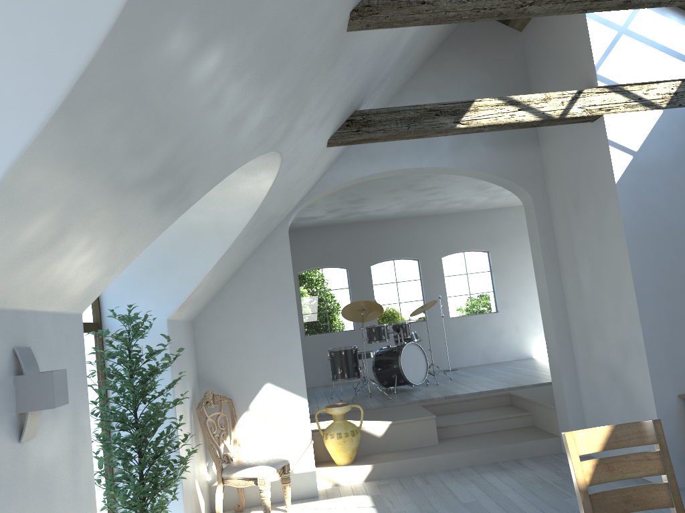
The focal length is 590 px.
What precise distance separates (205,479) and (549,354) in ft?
12.1

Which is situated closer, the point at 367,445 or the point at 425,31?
the point at 425,31

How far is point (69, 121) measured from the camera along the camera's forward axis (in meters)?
1.54

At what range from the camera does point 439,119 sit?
4917 millimetres

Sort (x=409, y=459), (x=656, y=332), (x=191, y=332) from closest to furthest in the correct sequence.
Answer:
(x=656, y=332), (x=191, y=332), (x=409, y=459)

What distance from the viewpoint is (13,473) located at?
1.96m

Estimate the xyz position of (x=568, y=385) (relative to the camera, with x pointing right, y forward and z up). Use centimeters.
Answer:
(229, 601, -131)

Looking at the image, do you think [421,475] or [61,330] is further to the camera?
[421,475]

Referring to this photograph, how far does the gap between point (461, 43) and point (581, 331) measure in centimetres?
325

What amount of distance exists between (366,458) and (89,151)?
5.28 meters

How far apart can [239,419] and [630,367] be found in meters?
3.56

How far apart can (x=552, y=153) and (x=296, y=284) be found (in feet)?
19.9

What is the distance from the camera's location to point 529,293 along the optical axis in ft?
37.4

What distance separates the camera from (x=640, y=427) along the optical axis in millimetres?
2743

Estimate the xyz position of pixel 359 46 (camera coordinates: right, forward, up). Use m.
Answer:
(0.10, 3.48, 1.24)

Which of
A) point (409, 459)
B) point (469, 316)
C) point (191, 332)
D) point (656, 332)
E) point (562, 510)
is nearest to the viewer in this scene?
point (562, 510)

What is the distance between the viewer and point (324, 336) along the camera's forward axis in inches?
433

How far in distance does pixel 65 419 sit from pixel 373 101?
12.5 feet

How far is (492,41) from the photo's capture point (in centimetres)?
639

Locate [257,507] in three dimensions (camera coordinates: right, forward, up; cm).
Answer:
(-79, 556, -236)

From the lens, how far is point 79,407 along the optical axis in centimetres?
261

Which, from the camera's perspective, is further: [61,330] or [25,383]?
[61,330]

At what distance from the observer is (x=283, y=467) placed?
533 cm
